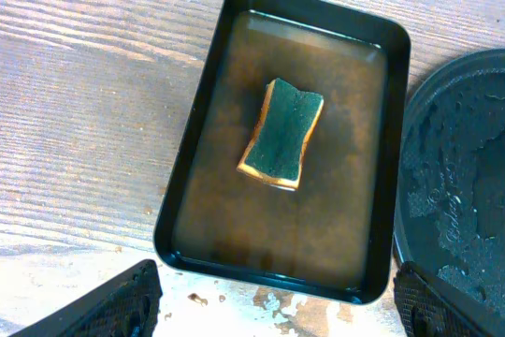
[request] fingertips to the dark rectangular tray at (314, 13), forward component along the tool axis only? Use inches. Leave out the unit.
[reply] 11.0
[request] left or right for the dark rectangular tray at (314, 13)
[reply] right
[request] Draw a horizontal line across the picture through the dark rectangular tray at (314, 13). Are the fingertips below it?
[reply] yes
